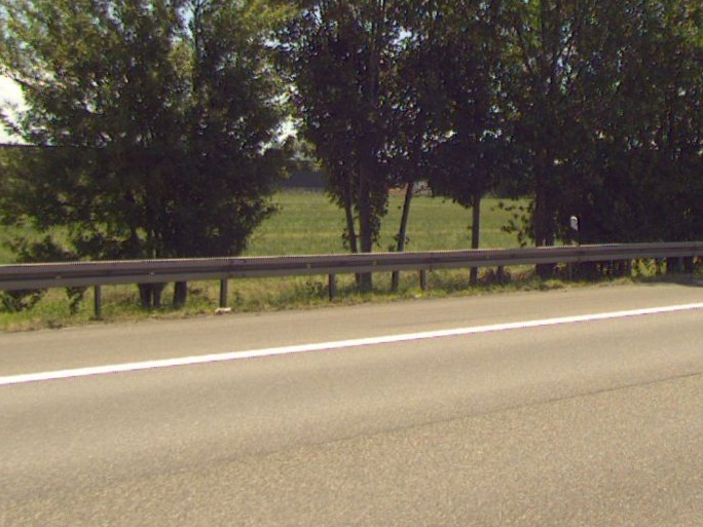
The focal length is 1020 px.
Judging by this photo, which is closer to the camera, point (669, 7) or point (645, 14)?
point (645, 14)

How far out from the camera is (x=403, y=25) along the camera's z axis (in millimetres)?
22508

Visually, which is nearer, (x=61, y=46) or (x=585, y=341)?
(x=585, y=341)

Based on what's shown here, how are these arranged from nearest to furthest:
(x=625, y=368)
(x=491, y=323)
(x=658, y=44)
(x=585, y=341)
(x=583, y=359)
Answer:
(x=625, y=368) → (x=583, y=359) → (x=585, y=341) → (x=491, y=323) → (x=658, y=44)

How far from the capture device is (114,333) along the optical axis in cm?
1196

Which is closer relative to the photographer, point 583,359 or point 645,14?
point 583,359

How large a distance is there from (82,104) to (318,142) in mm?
6049

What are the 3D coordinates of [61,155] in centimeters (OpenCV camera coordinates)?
(-485, -175, 1716)

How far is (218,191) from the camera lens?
17.8 m

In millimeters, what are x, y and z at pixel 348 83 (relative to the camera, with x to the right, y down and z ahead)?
(-50, -3829, 22294)

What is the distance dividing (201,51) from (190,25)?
1.69 feet

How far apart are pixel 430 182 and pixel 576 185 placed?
4.96m

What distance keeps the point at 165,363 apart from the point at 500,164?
625 inches

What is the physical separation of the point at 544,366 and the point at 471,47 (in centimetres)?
1578

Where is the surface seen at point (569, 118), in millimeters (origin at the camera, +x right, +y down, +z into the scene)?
(5865, -3740, 27065)

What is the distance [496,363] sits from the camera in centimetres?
961

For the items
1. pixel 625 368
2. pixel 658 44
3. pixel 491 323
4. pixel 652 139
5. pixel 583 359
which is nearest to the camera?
pixel 625 368

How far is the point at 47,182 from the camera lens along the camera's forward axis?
17308 millimetres

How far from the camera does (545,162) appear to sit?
87.3ft

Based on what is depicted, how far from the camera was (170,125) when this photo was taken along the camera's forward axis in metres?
17.5

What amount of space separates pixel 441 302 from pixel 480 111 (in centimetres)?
1136

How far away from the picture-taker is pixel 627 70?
2635 cm

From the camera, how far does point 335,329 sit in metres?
12.3
